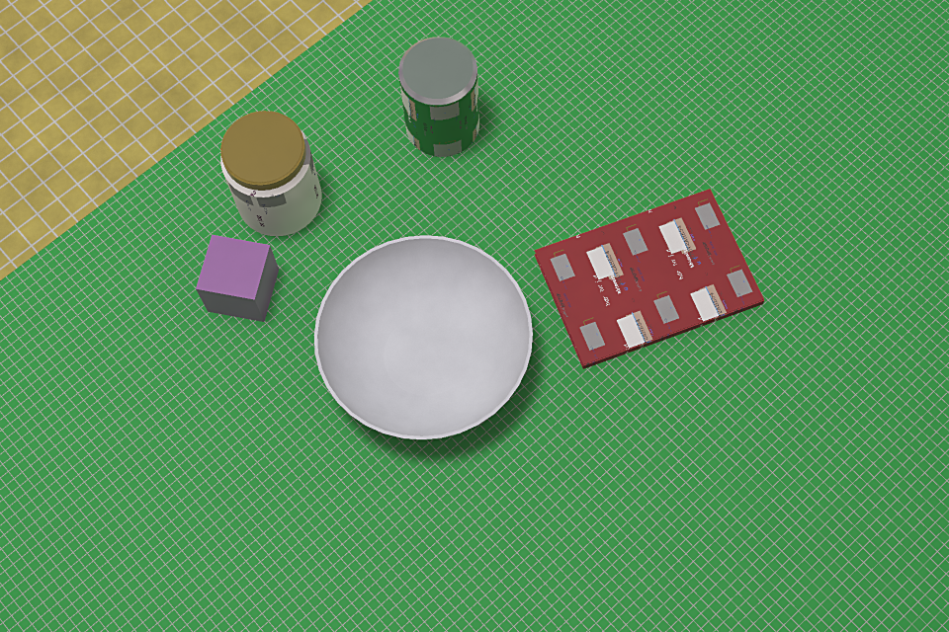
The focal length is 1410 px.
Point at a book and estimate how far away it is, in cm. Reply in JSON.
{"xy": [647, 277], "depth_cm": 134.1}
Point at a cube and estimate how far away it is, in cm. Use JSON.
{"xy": [237, 277], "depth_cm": 130.1}
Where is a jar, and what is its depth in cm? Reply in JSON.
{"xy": [271, 173], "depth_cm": 127.9}
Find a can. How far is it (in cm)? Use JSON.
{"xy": [440, 96], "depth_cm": 130.6}
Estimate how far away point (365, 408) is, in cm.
128.3
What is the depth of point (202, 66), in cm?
224.7
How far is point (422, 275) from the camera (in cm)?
133.7
